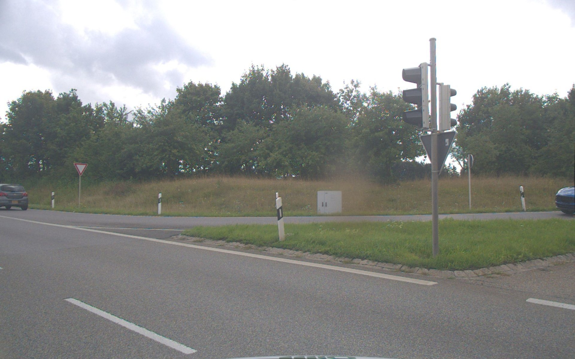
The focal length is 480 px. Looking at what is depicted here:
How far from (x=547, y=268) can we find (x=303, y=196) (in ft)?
68.1

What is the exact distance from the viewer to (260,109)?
4975 cm

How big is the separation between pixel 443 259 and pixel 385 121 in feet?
78.4

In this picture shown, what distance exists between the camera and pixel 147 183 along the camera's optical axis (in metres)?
39.3

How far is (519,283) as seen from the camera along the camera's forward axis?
281 inches

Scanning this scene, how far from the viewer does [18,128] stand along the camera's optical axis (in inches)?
1880

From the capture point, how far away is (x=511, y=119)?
42582mm

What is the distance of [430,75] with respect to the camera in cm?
869

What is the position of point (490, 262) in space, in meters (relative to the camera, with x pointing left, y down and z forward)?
(-3.34, 1.38, 8.14)

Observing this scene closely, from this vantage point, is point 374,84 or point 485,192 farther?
point 374,84

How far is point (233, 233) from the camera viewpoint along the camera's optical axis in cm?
1230

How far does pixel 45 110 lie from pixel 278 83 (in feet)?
78.0

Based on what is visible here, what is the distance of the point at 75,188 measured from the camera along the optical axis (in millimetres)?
41868

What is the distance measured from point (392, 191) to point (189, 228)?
1583 cm

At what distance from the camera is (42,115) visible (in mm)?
48589

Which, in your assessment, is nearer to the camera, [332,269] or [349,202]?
[332,269]

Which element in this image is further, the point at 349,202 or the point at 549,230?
the point at 349,202

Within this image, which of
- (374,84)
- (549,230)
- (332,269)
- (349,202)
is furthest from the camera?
(374,84)

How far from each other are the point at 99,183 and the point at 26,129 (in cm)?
1345

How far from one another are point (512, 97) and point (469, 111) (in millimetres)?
4822

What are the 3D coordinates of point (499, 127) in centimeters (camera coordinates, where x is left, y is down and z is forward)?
(-1833, -416, 4264)

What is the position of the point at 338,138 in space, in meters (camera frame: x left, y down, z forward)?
(-3.65, -2.85, 37.82)

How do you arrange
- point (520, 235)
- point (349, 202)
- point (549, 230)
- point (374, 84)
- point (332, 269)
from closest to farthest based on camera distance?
point (332, 269) < point (520, 235) < point (549, 230) < point (349, 202) < point (374, 84)
